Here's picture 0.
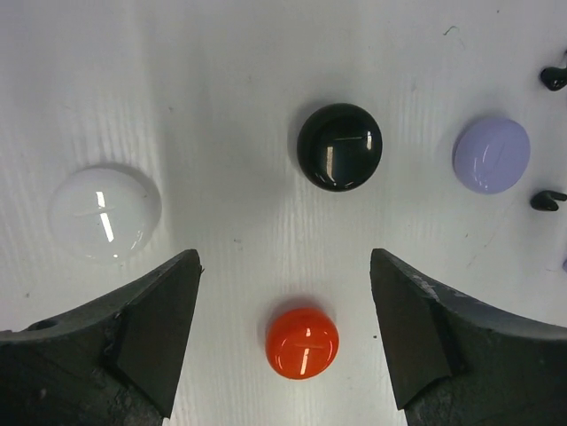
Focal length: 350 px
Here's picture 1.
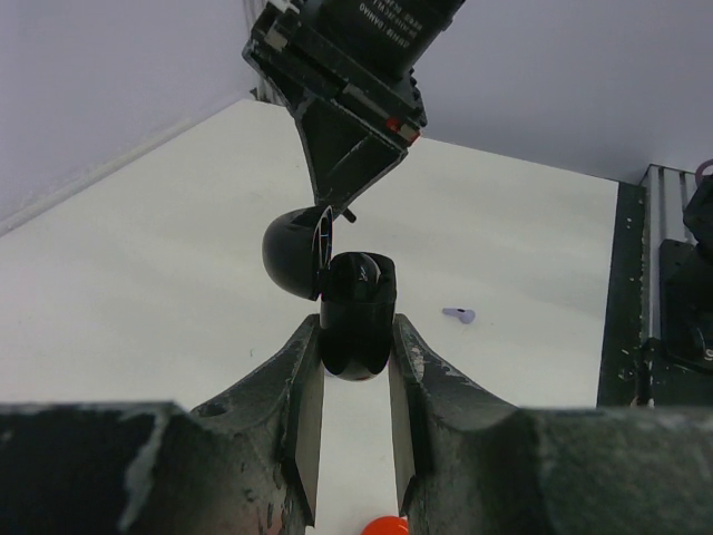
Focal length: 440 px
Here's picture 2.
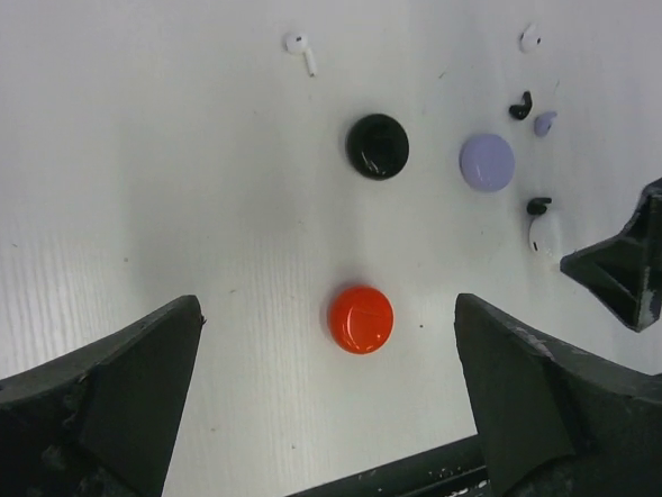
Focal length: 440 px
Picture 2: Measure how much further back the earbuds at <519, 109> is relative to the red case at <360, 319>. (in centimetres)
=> 8.1 centimetres
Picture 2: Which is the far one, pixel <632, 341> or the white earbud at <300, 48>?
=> Pixel <632, 341>
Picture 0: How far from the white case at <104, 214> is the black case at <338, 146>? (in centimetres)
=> 12.6 centimetres
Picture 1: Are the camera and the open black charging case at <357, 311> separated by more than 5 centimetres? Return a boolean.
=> True
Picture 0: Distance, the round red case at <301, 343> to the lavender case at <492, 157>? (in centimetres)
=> 16.6 centimetres
